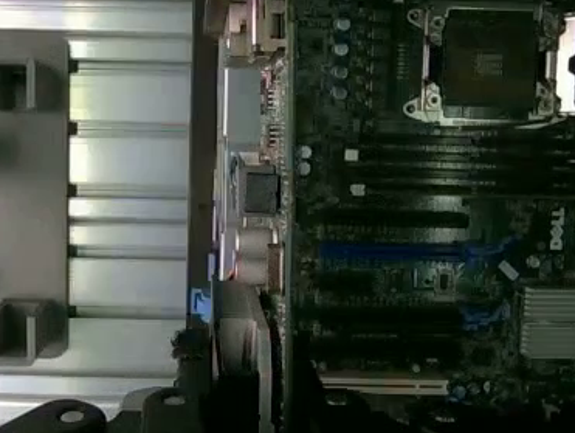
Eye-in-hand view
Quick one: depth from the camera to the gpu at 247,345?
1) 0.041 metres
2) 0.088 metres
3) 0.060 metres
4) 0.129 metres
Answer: 4)
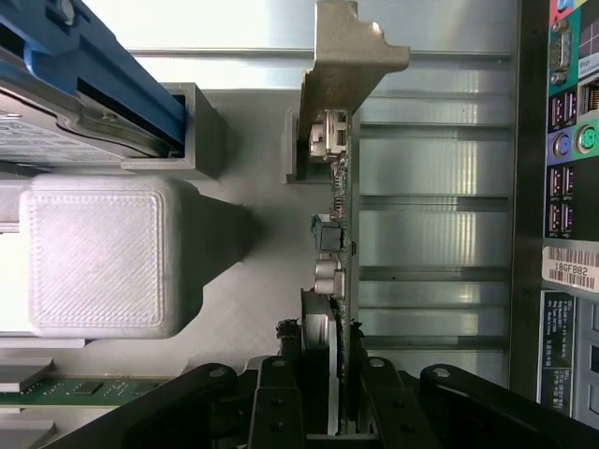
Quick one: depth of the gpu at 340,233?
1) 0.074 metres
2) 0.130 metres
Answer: 2)
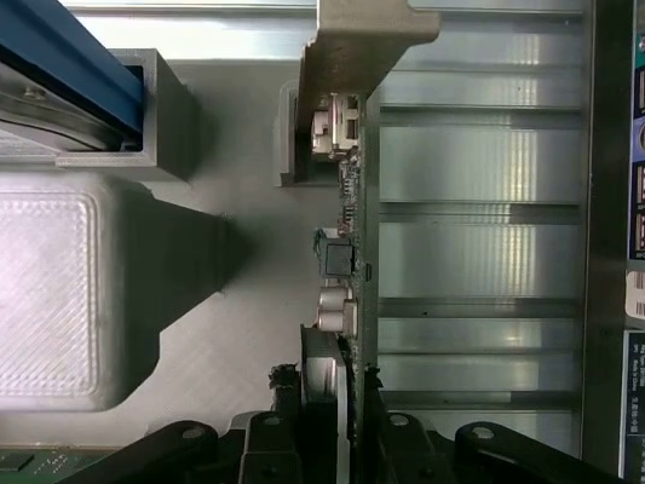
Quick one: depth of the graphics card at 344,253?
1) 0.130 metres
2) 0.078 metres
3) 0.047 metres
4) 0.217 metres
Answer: 1)
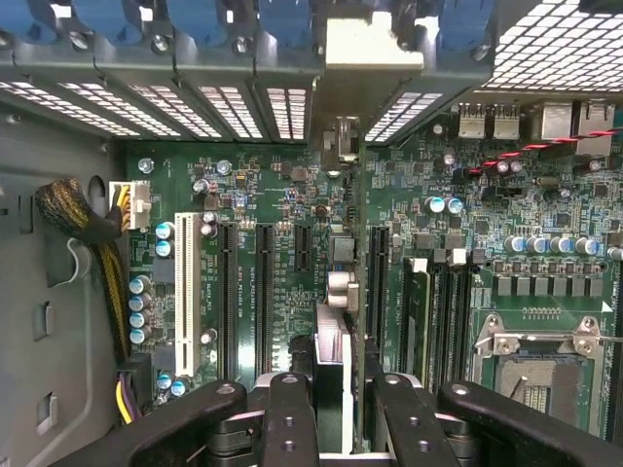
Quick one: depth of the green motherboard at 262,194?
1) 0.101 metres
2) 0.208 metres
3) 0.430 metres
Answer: 2)
